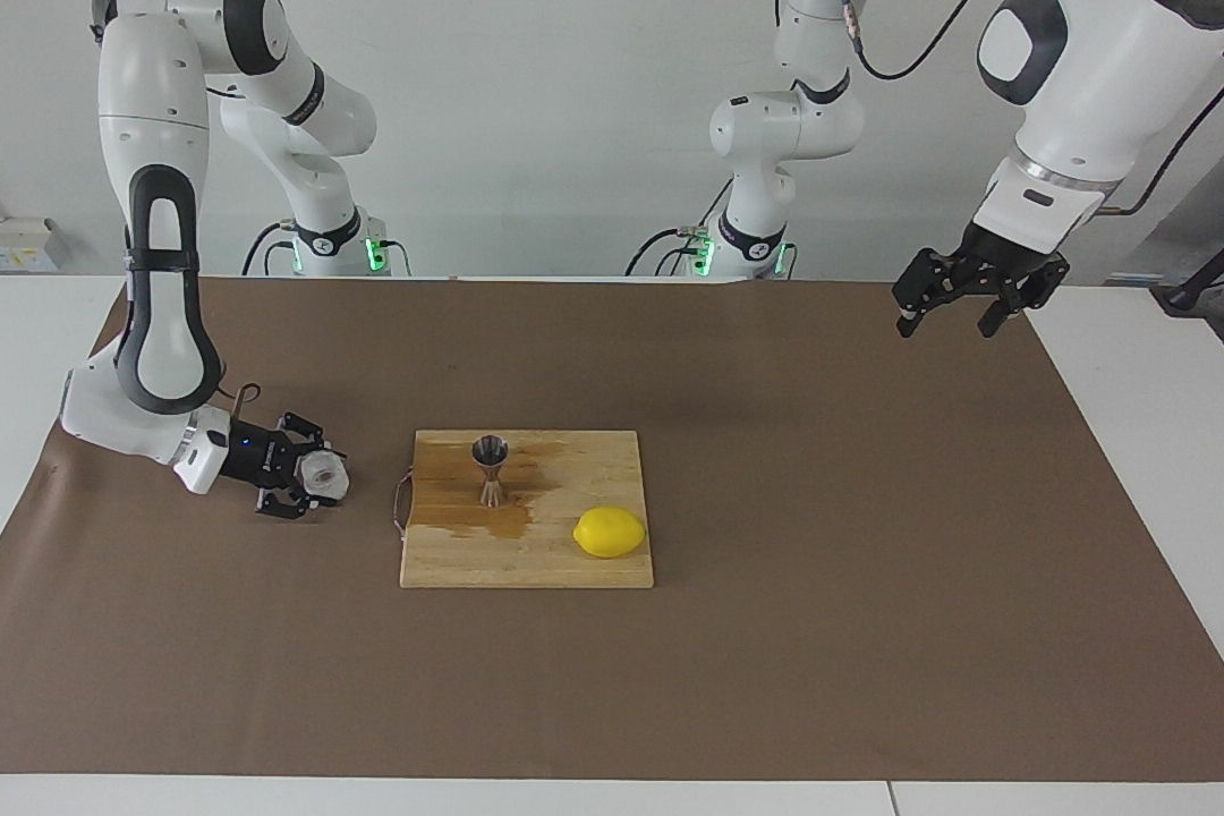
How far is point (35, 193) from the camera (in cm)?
181.6
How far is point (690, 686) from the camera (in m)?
0.84
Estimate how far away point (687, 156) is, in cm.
176.8
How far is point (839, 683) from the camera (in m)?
0.84
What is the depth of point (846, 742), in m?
0.80
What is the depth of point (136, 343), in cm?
71.9
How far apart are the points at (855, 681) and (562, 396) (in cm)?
55.4
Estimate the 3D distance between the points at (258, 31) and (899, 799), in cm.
111.9
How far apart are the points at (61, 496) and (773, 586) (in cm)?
98.3
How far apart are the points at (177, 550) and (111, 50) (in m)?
0.60
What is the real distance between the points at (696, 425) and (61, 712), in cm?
90.7
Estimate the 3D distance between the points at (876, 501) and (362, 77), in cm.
138.0
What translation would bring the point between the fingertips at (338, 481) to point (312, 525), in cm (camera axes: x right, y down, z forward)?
-2.6, 5.7, -3.5
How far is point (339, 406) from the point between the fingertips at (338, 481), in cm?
13.5
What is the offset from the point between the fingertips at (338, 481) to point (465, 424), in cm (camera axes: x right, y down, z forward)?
17.6, -8.0, 7.1
